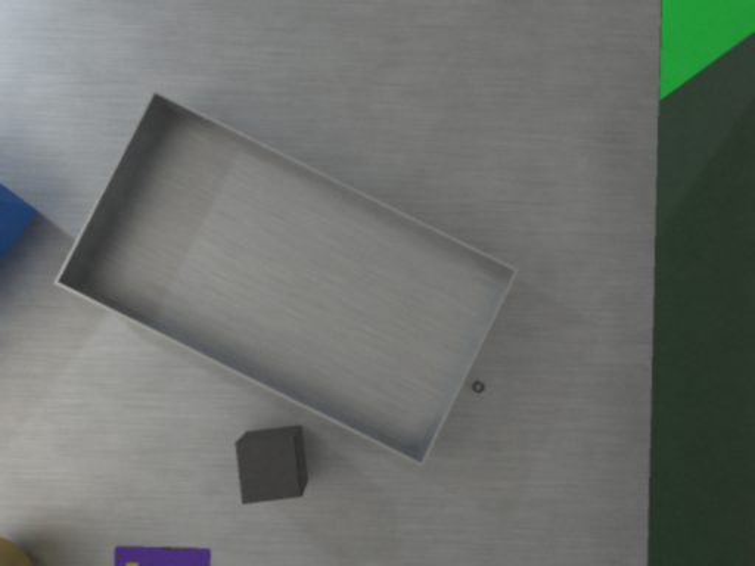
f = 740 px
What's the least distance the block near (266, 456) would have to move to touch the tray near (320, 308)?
Approx. 22 mm.

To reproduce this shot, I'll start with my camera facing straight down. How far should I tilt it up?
Approx. 2 deg.

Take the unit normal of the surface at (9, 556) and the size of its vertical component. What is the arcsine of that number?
Approx. 0 deg.

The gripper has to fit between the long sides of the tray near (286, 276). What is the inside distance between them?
Approx. 179 mm.

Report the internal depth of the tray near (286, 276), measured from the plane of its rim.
Approx. 50 mm.

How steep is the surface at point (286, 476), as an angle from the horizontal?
Approx. 0 deg.

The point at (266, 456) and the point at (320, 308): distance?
Approx. 140 mm.

